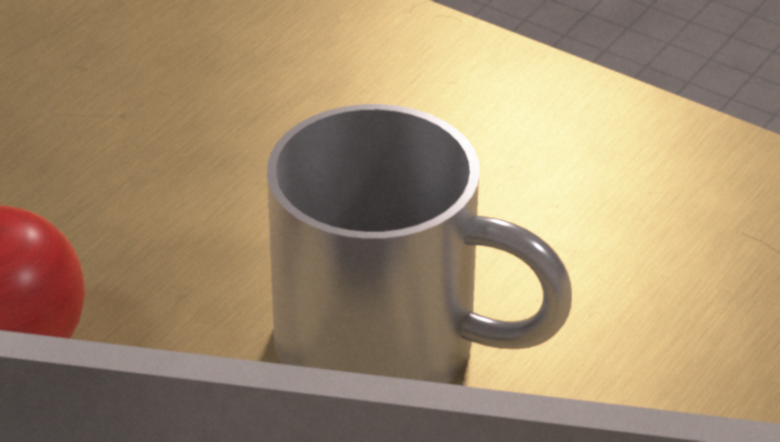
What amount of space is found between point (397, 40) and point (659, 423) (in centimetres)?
31.3

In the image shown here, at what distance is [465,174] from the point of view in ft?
2.27

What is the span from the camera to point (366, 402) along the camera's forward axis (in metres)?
0.60

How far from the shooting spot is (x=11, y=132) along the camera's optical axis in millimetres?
819

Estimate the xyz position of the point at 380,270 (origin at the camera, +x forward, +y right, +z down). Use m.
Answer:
(0.663, -0.003, 0.016)

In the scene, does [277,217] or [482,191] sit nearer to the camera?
[277,217]

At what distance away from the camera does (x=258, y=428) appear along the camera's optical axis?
0.62 meters

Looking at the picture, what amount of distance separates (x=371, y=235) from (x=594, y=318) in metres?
0.12

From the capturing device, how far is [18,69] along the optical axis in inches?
33.49

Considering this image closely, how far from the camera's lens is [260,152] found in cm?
81.0

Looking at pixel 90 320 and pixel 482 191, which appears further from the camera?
pixel 482 191

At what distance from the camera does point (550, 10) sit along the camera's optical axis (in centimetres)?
220.9

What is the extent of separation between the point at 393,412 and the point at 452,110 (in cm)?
25.1

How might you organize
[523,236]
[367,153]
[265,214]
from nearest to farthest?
[523,236]
[367,153]
[265,214]

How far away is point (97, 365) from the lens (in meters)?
0.61

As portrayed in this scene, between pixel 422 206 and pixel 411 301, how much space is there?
0.200ft

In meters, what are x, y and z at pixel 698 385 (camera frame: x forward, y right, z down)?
(0.713, 0.107, 0.057)

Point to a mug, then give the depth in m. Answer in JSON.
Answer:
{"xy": [395, 274], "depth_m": 0.665}
